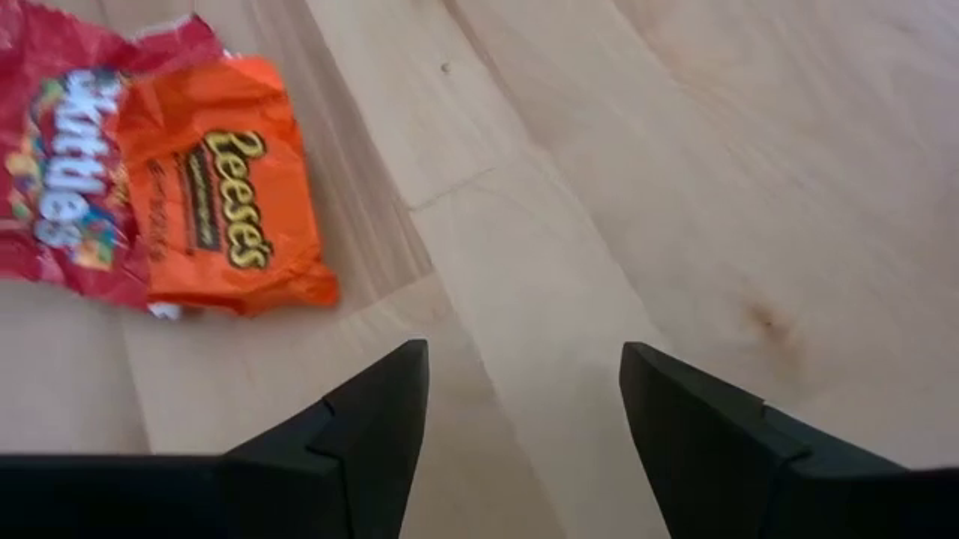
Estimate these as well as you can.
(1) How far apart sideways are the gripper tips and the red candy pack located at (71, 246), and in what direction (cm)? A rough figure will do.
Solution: 13 to the left
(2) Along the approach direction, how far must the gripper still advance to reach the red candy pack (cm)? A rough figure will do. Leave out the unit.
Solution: 3
